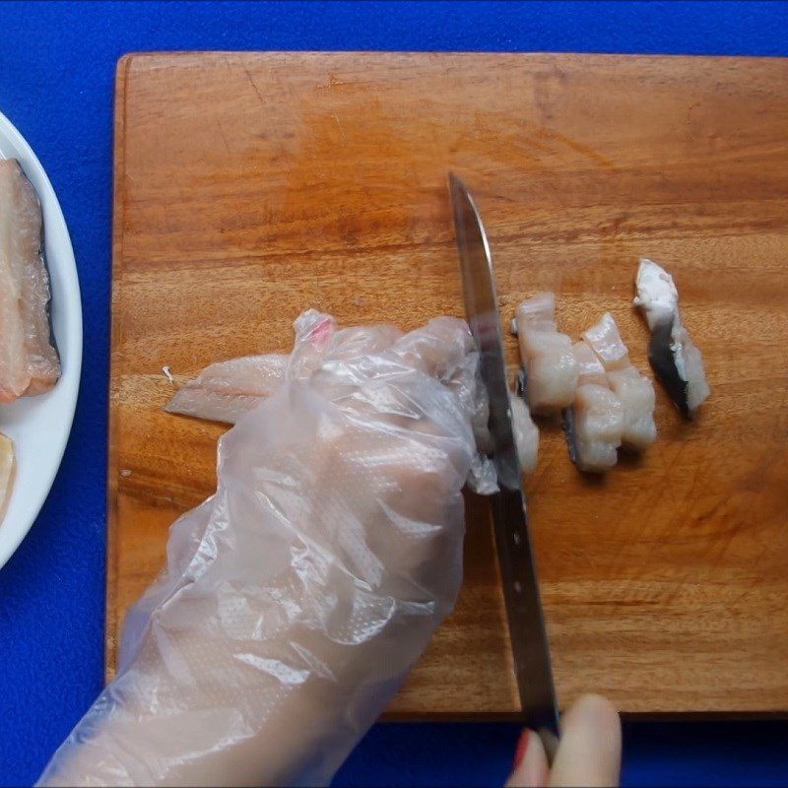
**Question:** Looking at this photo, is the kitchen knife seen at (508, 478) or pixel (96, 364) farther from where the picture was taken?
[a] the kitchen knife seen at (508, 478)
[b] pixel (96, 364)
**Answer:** b

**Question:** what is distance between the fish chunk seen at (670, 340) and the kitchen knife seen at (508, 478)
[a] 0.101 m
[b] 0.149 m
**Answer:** a

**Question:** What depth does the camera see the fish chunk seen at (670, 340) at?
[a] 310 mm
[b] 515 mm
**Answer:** b

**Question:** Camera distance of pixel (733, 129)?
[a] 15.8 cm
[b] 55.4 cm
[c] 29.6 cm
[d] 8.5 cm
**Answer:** b

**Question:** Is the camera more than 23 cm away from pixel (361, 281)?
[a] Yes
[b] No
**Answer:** a

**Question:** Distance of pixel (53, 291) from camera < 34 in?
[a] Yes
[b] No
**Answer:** a

